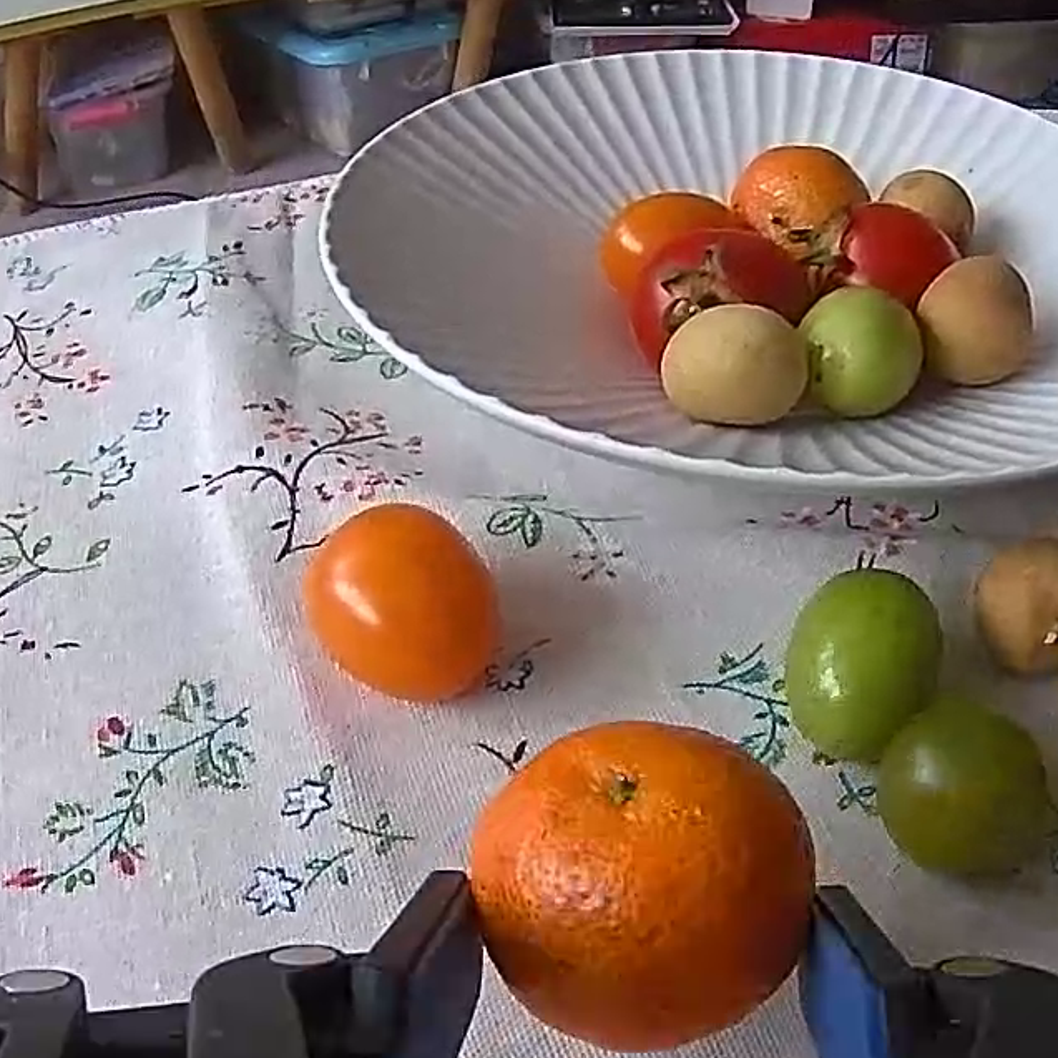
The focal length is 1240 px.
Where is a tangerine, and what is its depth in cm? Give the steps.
Location: (641, 867)
Opposite edges: (610, 725), (681, 1044)
Apparent size = √((681 - 610)² + (1044 - 725)²) = 327 px
Real size ≈ 3.7 cm
Depth = focal length · real size / apparent size = 1240 · 3.7 / 327 = 14.0 cm
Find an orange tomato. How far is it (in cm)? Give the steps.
Location: (402, 598)
Opposite edges: (333, 533), (480, 680)
Apparent size = √((480 - 333)² + (680 - 533)²) = 208 px
Real size ≈ 3.5 cm
Depth = focal length · real size / apparent size = 1240 · 3.5 / 208 = 20.9 cm
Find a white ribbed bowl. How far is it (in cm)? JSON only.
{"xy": [467, 223], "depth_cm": 28.2}
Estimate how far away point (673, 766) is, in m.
0.138
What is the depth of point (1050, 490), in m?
0.258
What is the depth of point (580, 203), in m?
0.306
